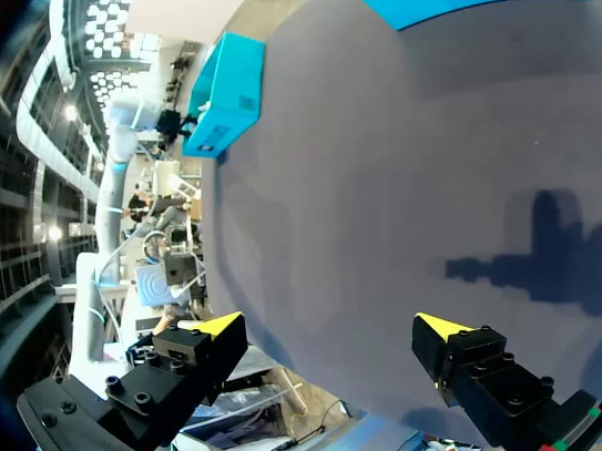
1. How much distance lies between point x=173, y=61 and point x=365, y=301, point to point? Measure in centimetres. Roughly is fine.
Around 903 centimetres.
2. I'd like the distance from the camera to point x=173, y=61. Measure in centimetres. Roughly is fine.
Around 561 centimetres.
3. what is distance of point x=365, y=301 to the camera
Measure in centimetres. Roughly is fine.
Around 32 centimetres.
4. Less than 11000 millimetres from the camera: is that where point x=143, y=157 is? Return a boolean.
True
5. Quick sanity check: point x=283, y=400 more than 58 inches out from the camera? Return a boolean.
True
